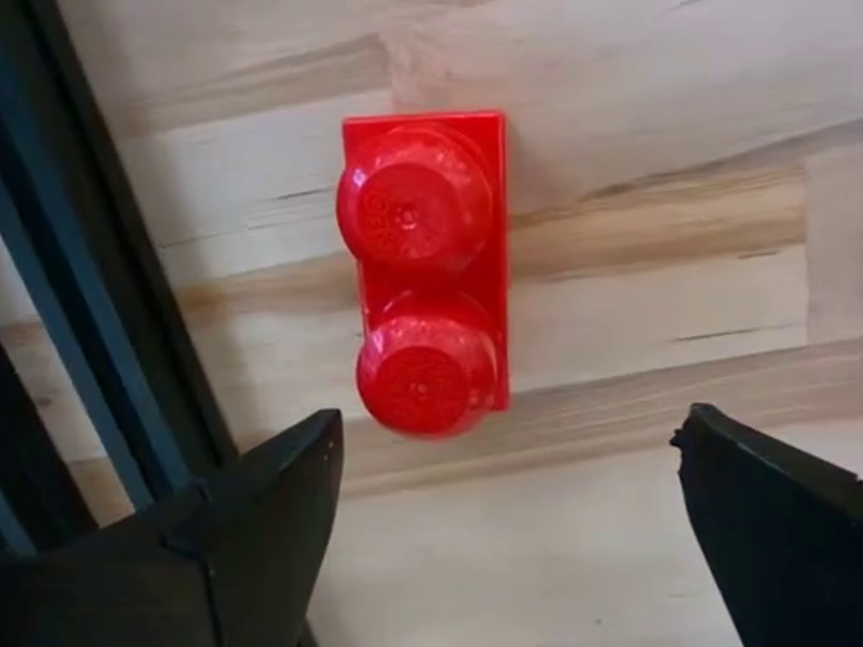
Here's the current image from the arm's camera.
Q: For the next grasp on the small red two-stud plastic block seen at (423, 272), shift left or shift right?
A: Left
